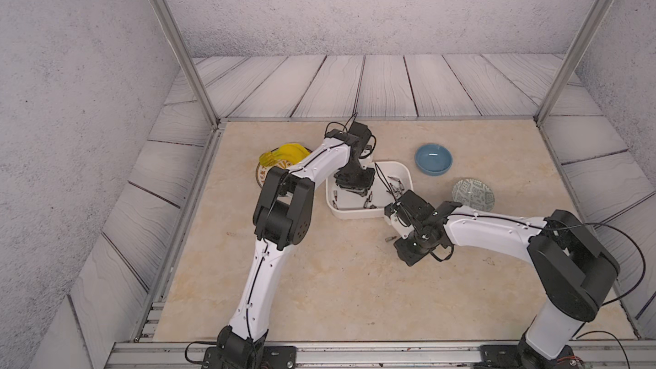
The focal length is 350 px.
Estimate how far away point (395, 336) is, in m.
0.788
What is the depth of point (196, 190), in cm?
106.9
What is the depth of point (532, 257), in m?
0.476
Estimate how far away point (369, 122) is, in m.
1.265
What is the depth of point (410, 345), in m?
0.785
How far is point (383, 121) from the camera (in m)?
1.244
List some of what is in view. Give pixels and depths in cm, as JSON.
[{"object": "blue bowl", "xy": [434, 160], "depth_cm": 109.2}, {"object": "aluminium base rail", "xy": [607, 366], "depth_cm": 75.4}]
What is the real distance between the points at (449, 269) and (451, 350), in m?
0.180
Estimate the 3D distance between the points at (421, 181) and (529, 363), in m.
0.522
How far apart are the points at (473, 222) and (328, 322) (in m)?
0.443
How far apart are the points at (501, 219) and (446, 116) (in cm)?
74.6
